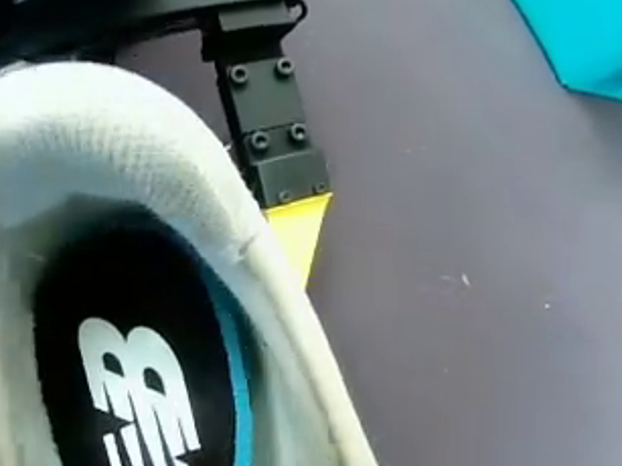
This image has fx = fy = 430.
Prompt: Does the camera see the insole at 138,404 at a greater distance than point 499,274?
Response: no

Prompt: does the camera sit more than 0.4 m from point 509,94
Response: no

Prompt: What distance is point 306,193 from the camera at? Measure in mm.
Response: 120 mm.

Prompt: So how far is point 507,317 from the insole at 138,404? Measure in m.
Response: They're about 0.162 m apart.

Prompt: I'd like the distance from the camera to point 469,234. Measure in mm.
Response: Depth: 187 mm.

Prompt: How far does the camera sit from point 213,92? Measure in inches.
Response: Its depth is about 6.8 in.

